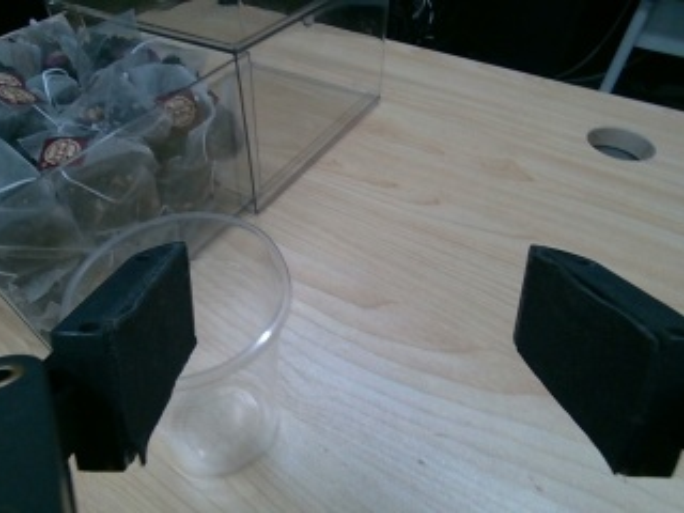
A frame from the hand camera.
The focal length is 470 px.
distance camera the box at (291, 97)
=> 290 millimetres, roughly.
If I'm looking through this camera, how far away is point (325, 332)?
=> I'd say 244 millimetres.
How much distance separates the camera from point (54, 240)?
=> It's roughly 189 millimetres from the lens.
Assess if point (505, 152) is at a larger distance from the camera than the cup at (216, 321).
=> yes
How much farther from the camera is point (514, 163) than point (667, 332)?
=> 291 millimetres more distance.
Distance, the cup at (216, 321) to the tea bags at (65, 150)?
=> About 110 millimetres, straight-line.
What depth would a depth sensor at the camera report for the tea bags at (65, 150)?
=> I'd estimate 193 millimetres.
How far does the camera sit from point (402, 407)?
=> 216 millimetres.
